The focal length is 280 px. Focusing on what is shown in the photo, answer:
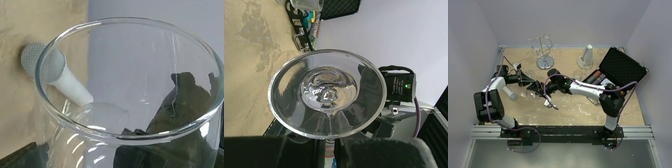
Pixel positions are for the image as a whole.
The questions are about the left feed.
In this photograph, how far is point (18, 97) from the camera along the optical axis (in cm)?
36.3

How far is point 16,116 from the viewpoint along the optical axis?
366 millimetres

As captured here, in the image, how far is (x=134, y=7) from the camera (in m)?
0.523

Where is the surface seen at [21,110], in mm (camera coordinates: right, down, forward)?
(-121, 36, 372)

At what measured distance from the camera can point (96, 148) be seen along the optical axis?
0.095 m

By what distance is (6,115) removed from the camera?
348 millimetres

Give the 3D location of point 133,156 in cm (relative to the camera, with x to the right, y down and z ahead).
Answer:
(0.7, 2.5, 9.5)

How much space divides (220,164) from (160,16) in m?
0.431

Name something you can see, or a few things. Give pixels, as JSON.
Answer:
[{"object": "bowl", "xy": [131, 132]}]

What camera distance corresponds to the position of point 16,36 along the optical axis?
0.339m

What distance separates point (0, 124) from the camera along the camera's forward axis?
0.341 m

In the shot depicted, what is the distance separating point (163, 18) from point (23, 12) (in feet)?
0.853

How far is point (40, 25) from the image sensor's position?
381mm

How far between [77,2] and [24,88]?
0.172 m
